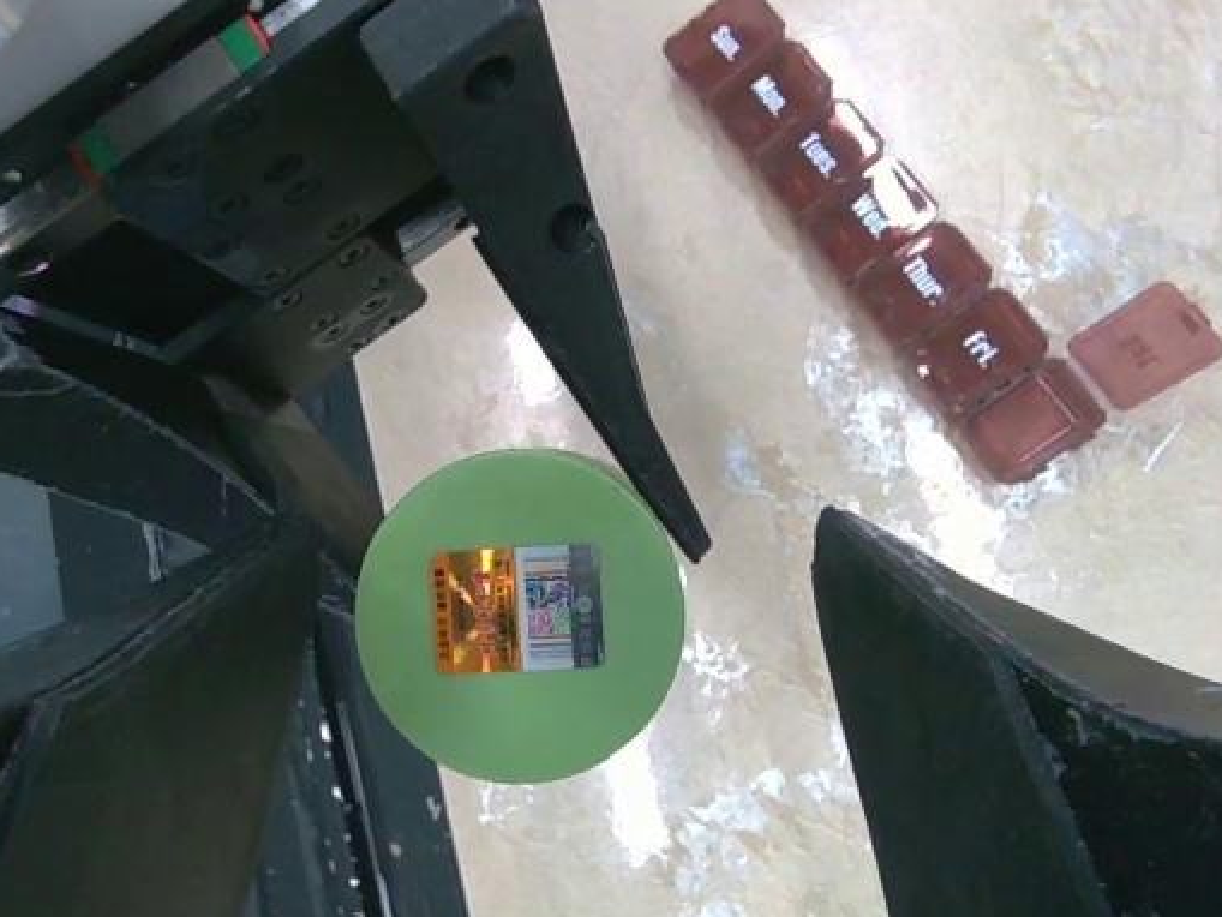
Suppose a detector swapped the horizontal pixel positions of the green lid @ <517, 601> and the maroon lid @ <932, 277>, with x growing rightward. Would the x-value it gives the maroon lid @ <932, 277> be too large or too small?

Too small

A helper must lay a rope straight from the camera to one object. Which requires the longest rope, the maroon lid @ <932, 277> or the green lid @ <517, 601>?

The maroon lid

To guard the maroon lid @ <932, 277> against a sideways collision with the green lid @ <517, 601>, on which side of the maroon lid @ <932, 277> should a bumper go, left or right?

Left

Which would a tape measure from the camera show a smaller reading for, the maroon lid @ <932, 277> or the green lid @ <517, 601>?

The green lid

